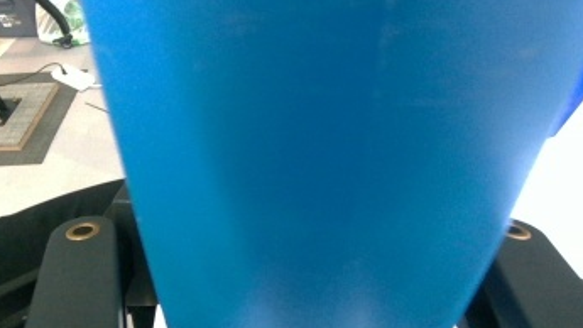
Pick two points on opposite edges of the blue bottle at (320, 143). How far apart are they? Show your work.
Real size ~ 5.5 cm
Opposite edges: (119, 143), (541, 143)
Size in pixels = 541 - 119 = 422 px
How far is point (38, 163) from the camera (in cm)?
126.5
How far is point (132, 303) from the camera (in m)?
0.081
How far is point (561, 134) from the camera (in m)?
0.380
